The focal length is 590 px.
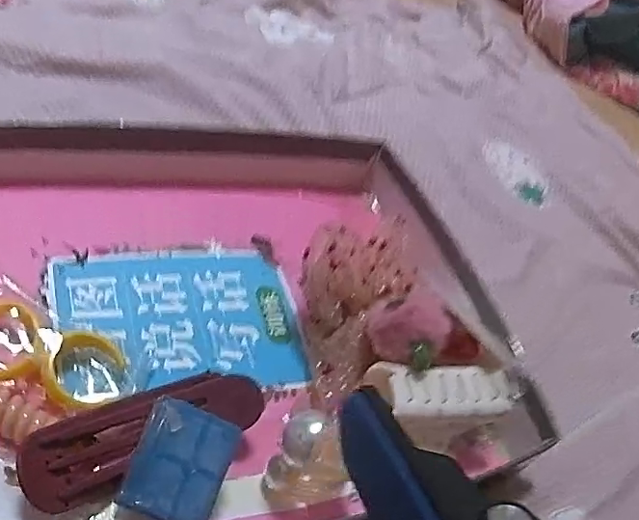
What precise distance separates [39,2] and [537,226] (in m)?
0.456

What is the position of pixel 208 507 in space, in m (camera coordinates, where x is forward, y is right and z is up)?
(0.195, -0.035, -0.088)

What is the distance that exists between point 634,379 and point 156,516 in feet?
1.115

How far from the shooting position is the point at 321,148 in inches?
14.97

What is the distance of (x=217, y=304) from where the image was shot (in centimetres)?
29.2

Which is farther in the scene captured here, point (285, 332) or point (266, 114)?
point (266, 114)

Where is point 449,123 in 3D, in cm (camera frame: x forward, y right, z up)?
(51.6, 12.1, 11.9)

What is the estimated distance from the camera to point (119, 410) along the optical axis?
212mm

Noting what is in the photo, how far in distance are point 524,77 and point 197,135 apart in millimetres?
522

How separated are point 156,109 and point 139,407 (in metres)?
0.235

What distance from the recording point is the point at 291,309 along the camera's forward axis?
309 mm

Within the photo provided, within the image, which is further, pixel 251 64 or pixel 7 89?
pixel 251 64

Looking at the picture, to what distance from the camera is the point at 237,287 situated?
30.4 centimetres

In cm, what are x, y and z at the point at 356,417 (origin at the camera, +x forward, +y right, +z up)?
(11.2, 0.8, -3.0)

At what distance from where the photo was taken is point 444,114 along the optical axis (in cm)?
52.6

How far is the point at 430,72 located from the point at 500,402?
1.370 feet

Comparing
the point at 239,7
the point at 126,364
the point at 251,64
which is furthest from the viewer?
the point at 239,7

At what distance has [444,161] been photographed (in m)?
0.467

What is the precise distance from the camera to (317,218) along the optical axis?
1.223 feet

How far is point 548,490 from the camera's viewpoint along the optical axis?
28.8 centimetres

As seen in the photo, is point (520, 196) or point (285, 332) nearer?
point (285, 332)

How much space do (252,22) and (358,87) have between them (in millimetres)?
123

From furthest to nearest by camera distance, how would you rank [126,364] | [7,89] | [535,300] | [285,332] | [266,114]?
[266,114], [535,300], [7,89], [285,332], [126,364]
